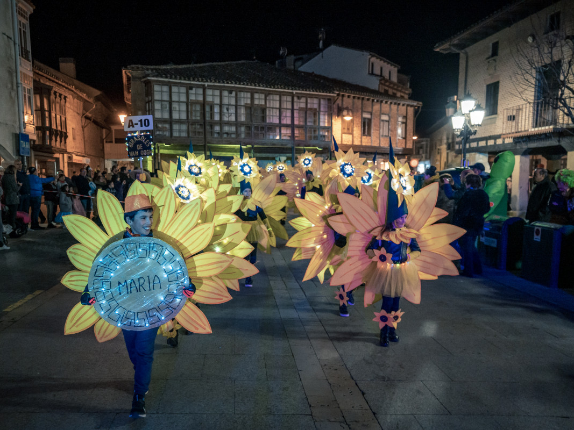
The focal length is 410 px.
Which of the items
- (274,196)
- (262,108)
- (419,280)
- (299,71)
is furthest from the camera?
(299,71)

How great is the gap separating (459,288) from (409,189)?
2.42 m

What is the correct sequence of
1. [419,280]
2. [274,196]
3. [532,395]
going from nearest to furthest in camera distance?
1. [532,395]
2. [419,280]
3. [274,196]

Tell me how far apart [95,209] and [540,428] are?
1346cm

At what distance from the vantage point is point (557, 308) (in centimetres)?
555

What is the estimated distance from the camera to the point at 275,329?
4.69 meters

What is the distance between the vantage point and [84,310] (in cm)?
303

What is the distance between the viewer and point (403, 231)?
3.90 meters

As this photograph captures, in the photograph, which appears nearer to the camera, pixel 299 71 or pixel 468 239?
pixel 468 239

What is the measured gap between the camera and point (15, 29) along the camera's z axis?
50.0ft

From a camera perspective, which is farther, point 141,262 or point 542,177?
point 542,177

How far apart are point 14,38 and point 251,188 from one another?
14.3m

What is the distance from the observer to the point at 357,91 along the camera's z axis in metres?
26.5

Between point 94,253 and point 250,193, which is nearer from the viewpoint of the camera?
point 94,253

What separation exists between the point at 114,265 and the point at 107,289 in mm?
177

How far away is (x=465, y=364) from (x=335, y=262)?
1.61m

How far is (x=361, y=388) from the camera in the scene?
11.3ft

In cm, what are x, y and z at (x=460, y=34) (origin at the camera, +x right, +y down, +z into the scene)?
(871, -908, 2057)

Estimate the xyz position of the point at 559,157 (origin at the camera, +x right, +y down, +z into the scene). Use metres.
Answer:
(11.97, -2.54, 17.99)

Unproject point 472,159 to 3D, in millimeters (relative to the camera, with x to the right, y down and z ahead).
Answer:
(9476, -2827, 20949)

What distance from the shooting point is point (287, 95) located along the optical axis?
24.2m

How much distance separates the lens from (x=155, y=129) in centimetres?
2125

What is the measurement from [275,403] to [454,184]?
682 cm
